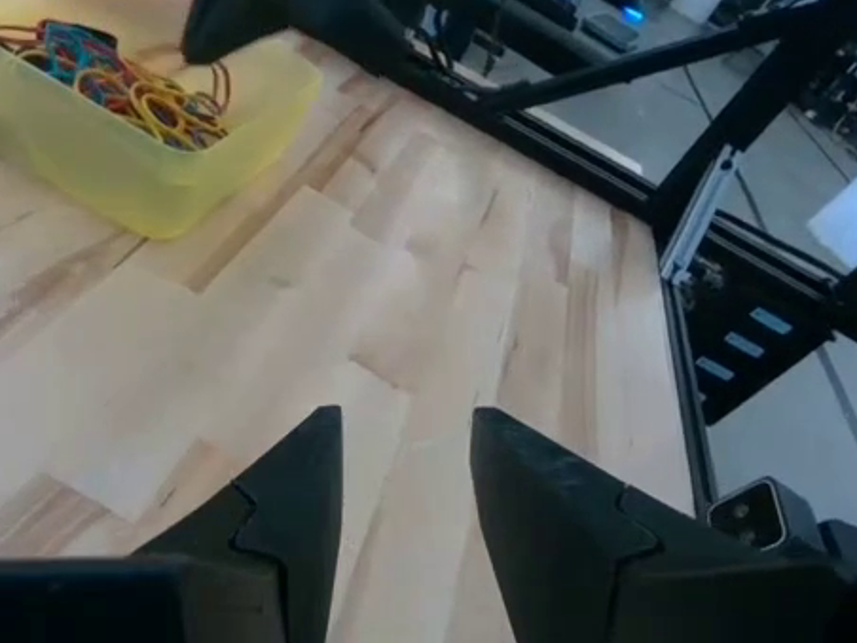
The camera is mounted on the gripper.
> Should the hand be moved left or right to match up with the translucent yellow bin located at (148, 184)? Reply in plain English.
It's left for the translucent yellow bin.
> Along the approach axis only, how far from the fingertips to the translucent yellow bin? Reply in plain English.
Looks like 22.7 cm.
